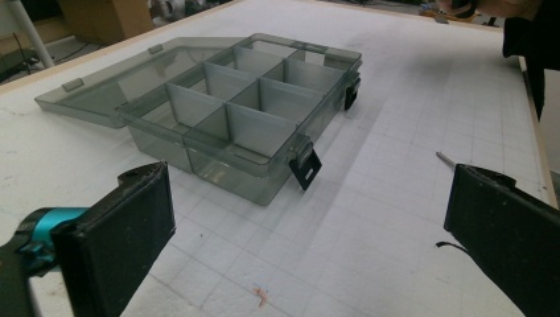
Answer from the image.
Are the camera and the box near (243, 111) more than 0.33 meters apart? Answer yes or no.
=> No
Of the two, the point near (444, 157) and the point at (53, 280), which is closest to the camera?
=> The point at (53, 280)
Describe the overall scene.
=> An open, see-through grey plastic organizer with empty compartments sits on a white work surface marked with faint grid lines. Two black gripper fingers reach in from the left and right edges, and a few small bits lie on the surface. A cardboard box and some clutter are visible in the background.
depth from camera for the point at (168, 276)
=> 0.155 meters
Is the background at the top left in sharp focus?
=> No, it looks rather soft and blurry
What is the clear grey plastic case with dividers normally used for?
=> Sorting and storing small items
